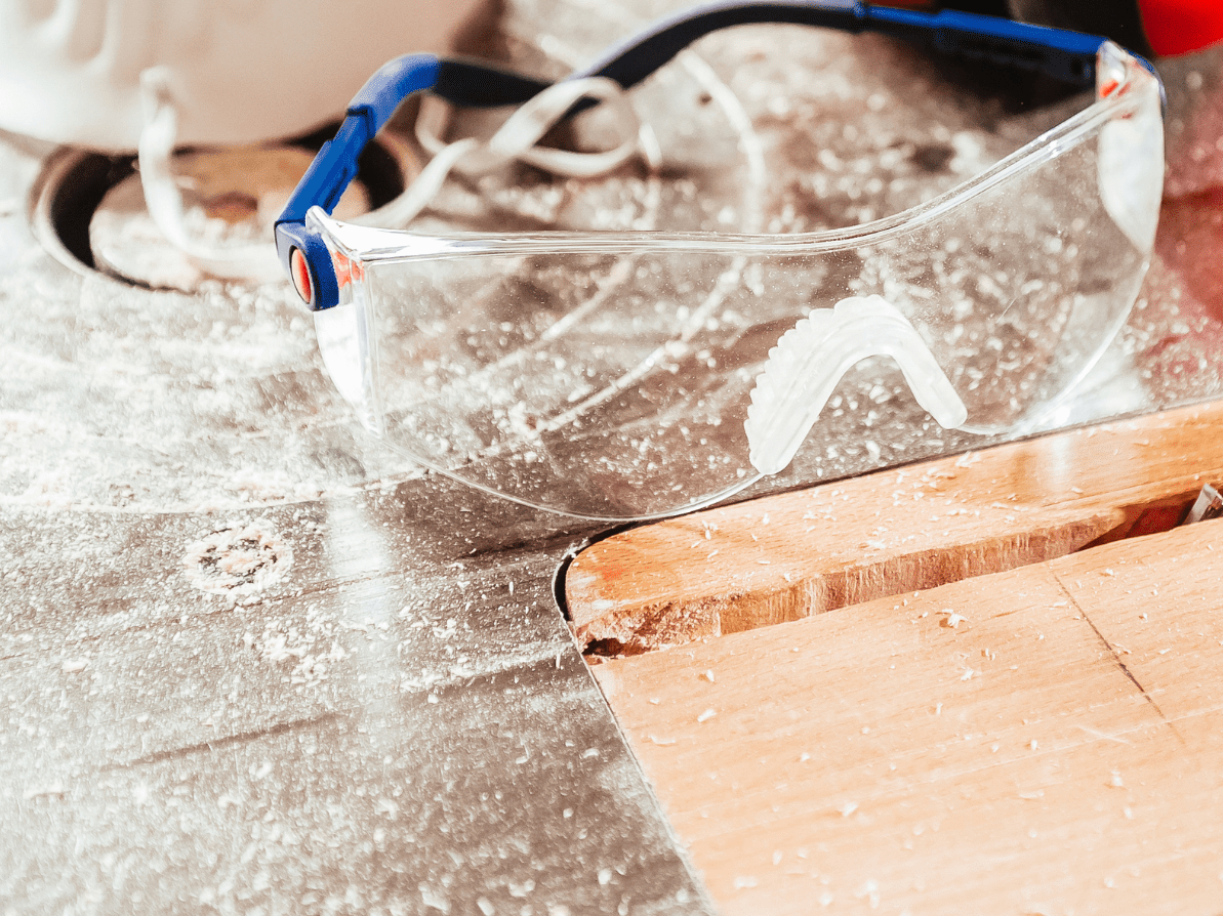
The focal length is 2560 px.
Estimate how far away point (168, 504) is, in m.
0.431
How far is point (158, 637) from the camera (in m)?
0.409
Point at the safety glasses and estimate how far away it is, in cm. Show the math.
Location: (729, 305)
Opposite edges: (322, 350), (1154, 221)
Span in the image = sqrt((1154 - 322)^2 + (350 - 221)^2) = 842 px
True span: about 14.8 cm
Depth = focal length * true span / span in the image = 2560 * 14.8 / 842 = 45.0 cm
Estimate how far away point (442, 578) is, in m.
0.420
